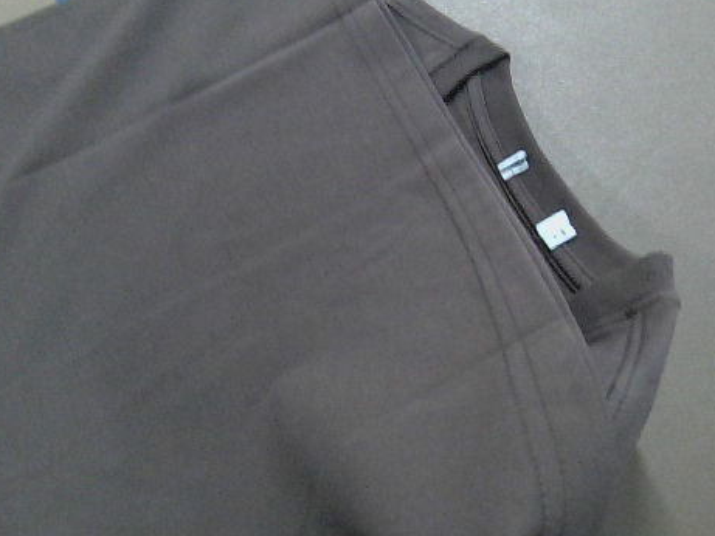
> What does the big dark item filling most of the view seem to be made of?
Soft knitted fabric
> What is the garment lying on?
A plain, light greyish surface
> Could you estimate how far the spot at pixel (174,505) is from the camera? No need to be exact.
295 millimetres
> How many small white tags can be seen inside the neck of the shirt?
There are two small white tags.
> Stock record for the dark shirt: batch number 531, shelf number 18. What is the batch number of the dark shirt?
The dark shirt's batch number is 531.
